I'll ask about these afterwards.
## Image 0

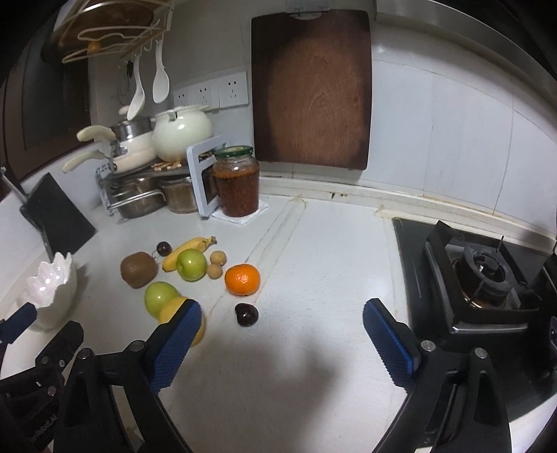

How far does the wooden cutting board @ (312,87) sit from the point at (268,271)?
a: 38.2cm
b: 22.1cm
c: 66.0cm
a
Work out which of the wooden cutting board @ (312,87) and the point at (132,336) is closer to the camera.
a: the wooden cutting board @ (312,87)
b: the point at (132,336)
b
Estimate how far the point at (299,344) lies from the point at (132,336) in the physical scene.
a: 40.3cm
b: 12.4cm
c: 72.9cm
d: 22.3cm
d
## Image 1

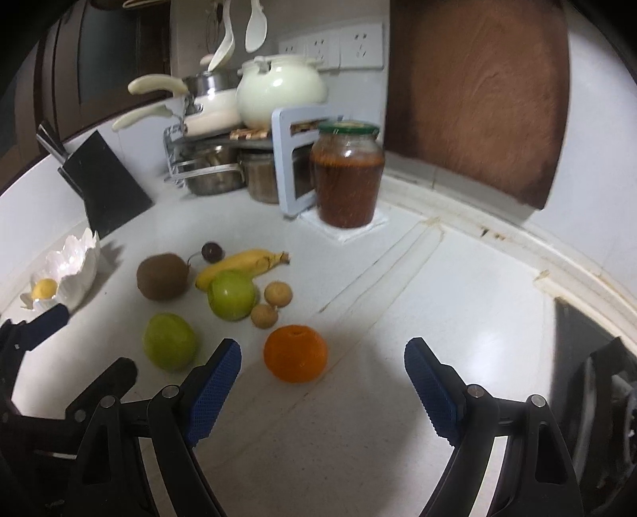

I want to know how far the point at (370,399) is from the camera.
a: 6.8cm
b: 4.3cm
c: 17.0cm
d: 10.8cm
c
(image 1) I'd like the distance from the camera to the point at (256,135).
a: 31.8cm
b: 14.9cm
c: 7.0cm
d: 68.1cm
a
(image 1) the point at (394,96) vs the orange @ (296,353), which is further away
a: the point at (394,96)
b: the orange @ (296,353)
a
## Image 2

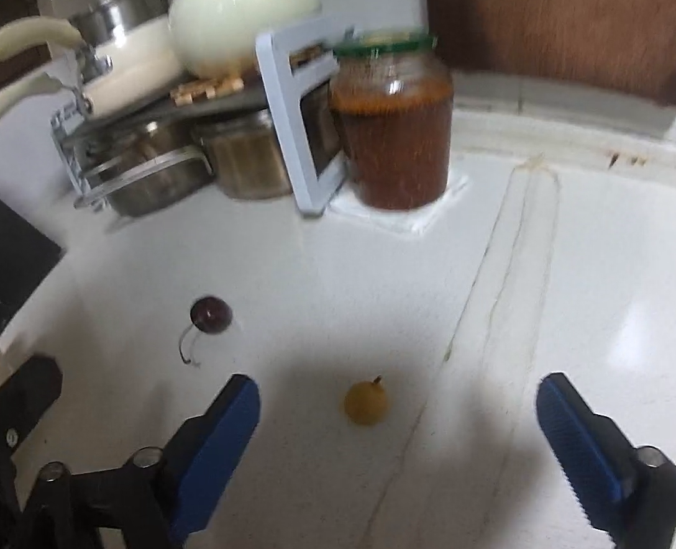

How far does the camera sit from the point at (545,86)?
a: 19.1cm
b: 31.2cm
b
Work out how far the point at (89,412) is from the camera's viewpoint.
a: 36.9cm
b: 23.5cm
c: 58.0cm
b
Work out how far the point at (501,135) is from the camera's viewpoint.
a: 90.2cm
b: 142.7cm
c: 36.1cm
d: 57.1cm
c
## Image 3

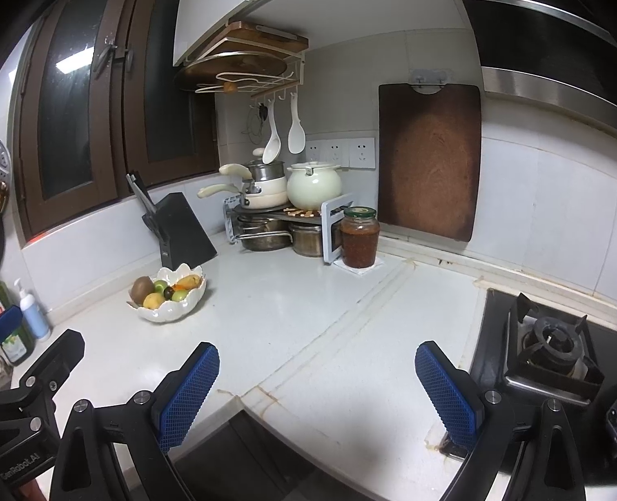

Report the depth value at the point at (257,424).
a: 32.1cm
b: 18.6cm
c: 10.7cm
a
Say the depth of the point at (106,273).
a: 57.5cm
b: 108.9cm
a
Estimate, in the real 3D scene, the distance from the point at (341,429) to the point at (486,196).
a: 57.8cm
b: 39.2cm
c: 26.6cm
a
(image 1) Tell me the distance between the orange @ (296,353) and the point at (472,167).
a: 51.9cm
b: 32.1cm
b
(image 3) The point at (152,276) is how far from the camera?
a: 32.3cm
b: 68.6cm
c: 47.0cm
b
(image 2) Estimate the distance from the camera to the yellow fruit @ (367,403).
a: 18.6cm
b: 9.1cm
a
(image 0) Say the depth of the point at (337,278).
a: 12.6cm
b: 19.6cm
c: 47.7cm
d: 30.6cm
d
